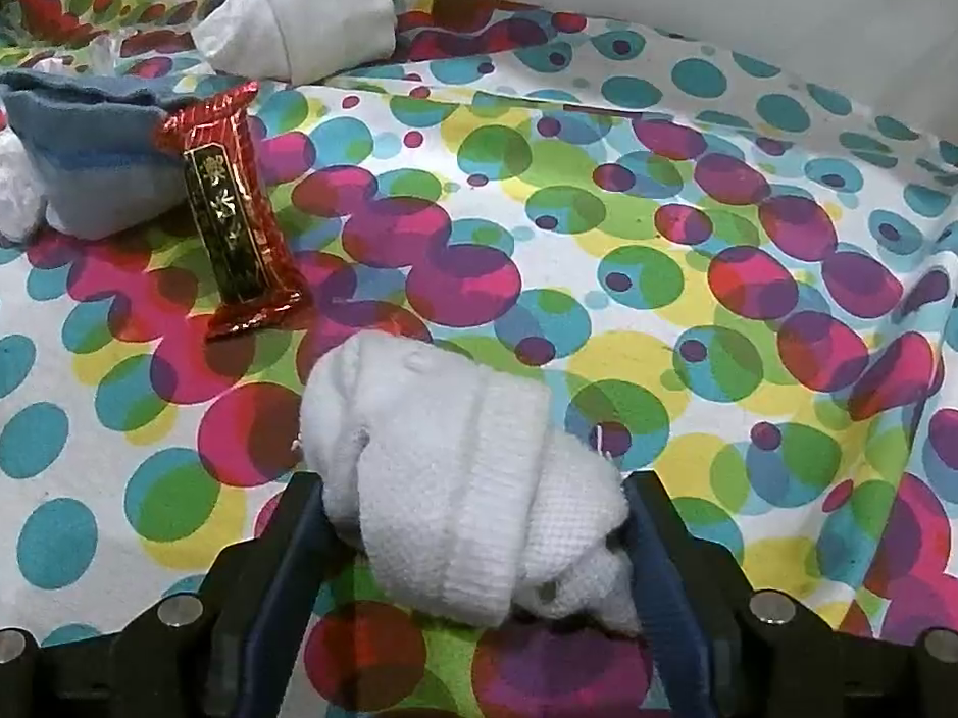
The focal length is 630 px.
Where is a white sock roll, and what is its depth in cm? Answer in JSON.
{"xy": [464, 472], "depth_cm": 9.5}
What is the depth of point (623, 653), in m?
0.108
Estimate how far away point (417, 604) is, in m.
0.097
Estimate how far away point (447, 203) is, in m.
0.191
